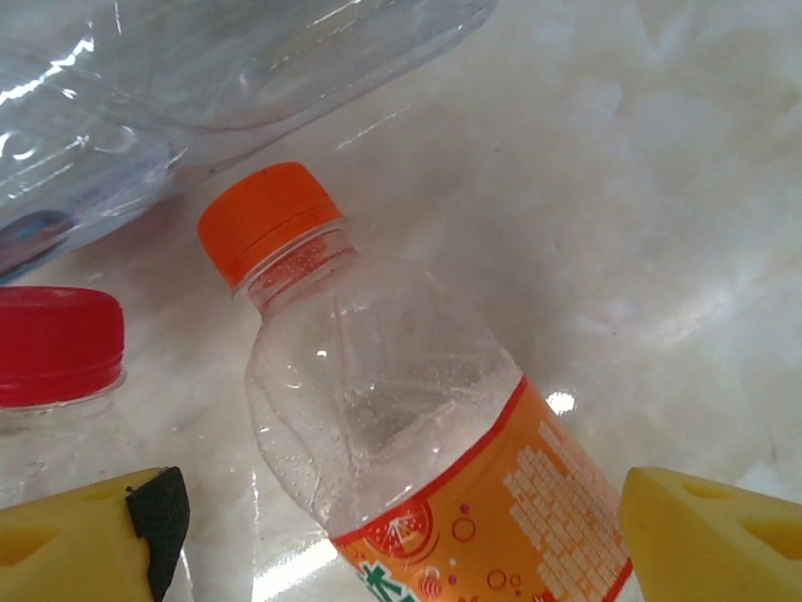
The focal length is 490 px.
With the camera turned upside down around its lens axis, which side of the red cap at (57,345) would the orange-label bottle at (414,433) be on, right or left? Answer in JSON.
=> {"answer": "left"}
If something struck the red cap at (57,345) on its left as seen in the photo, would the red cap at (57,345) move toward the middle or the edge of the frame? Answer in JSON.
=> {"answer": "the middle"}
